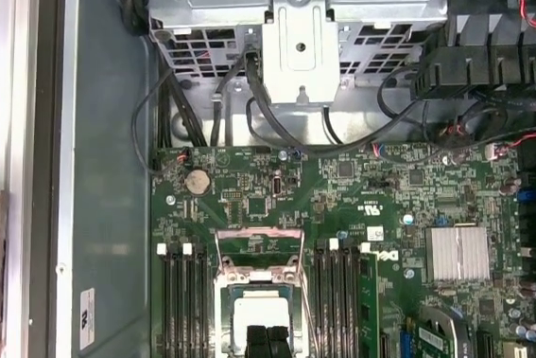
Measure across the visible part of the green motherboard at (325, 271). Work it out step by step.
True size ~ 30.3 cm
Edges: (152, 259), (527, 286)
Size in the image = sqrt((527 - 152)**2 + (286 - 259)**2) = 376 px
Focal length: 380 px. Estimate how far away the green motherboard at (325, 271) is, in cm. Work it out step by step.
Depth = focal length * true size / size in the image = 380 * 30.3 / 376 = 30.6 cm
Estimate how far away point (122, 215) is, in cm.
25.8
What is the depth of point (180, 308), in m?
0.306
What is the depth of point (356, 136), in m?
0.327
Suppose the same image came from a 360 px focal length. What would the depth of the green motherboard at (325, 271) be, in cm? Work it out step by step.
Depth = focal length * true size / size in the image = 360 * 30.3 / 376 = 29.0 cm
